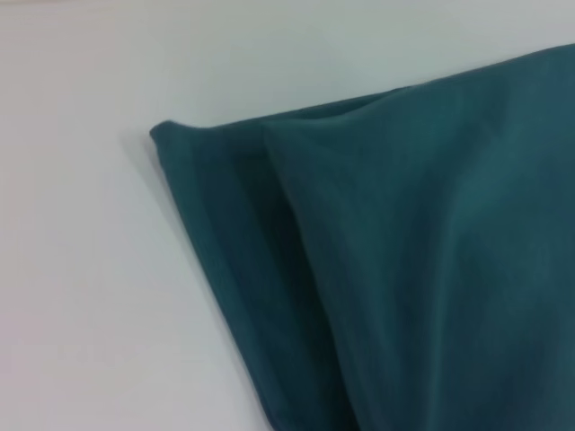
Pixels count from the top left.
Query: Along the viewing direction, how far away is the spot at pixel (271,74) (cm)?
Result: 32.0 cm.
Query: Please give distance of the spot at pixel (382,66) from the spot at pixel (385,36). [cm]
Result: 3.1 cm.
Query: How far is the spot at pixel (157,285) from me, looking through this camera (cm)?
Result: 23.5 cm.
